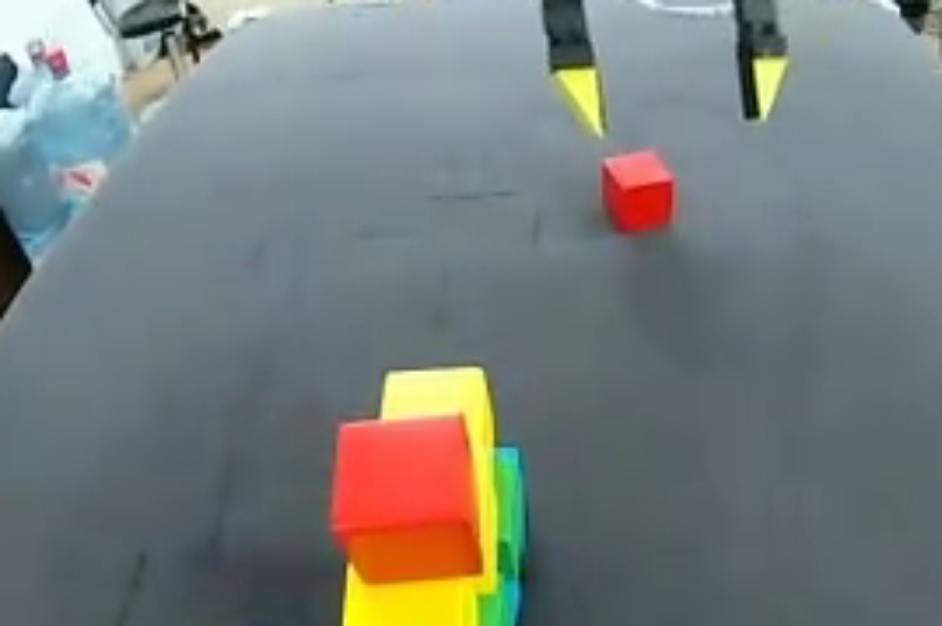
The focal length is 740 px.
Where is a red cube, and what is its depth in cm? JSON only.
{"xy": [404, 508], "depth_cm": 15.8}
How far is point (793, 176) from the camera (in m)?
0.42
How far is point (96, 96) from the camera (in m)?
1.64
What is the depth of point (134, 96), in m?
2.33
